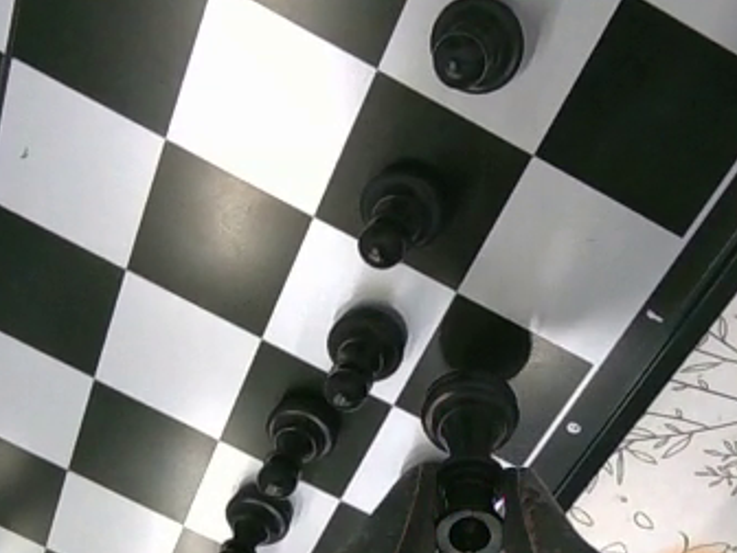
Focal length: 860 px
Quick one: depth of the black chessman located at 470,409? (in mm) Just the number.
162

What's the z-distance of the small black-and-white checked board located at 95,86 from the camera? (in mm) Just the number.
160

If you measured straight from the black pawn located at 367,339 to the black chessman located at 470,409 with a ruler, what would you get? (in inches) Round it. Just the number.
1

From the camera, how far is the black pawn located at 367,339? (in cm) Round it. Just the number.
17

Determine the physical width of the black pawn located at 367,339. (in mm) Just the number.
14

